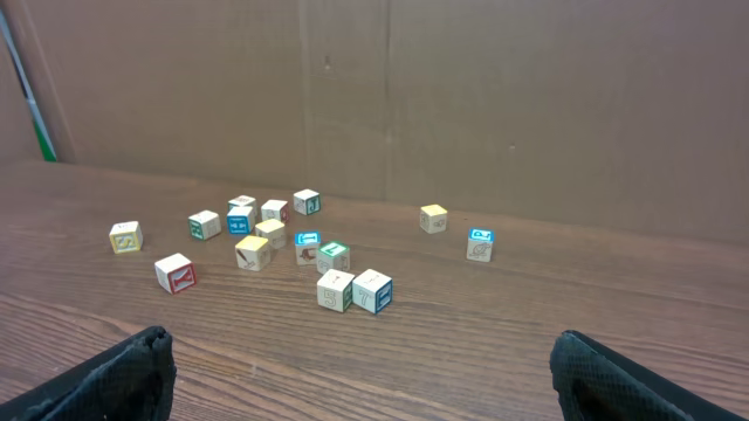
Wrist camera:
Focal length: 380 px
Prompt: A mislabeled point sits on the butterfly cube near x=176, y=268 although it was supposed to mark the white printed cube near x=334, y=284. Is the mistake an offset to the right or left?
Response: Left.

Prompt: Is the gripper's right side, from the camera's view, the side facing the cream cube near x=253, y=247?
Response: No.

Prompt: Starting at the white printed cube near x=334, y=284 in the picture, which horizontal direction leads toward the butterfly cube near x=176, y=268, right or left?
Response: Left.

